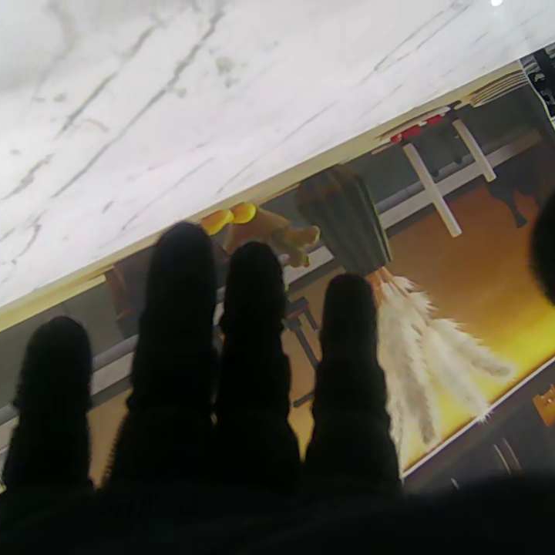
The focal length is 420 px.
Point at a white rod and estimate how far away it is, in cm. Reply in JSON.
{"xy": [411, 151], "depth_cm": 75.5}
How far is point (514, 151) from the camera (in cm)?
79.8
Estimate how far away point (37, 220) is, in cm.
22.3
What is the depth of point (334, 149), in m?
0.70
